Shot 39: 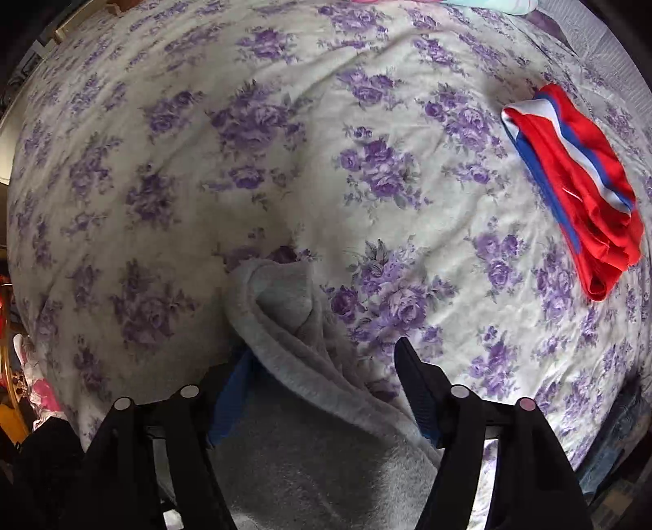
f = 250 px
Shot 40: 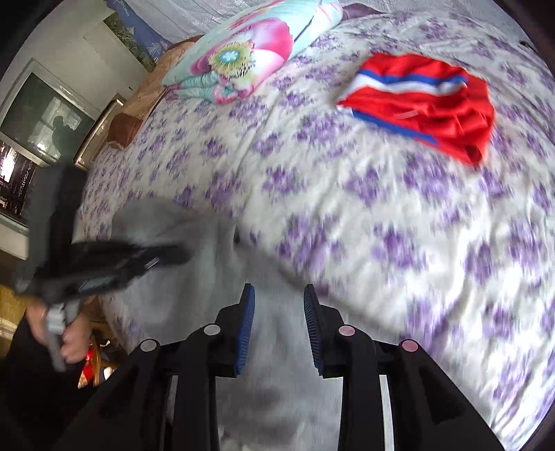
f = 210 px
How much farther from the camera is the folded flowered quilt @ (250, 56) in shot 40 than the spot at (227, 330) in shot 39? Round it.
0.16 meters
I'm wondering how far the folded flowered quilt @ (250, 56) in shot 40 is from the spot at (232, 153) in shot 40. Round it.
0.20 meters
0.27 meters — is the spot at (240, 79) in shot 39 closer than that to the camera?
Yes
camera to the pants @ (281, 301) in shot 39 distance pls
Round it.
0.12 meters
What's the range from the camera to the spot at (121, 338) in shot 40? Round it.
0.30 meters
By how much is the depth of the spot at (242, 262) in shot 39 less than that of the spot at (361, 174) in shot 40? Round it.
0.08 meters
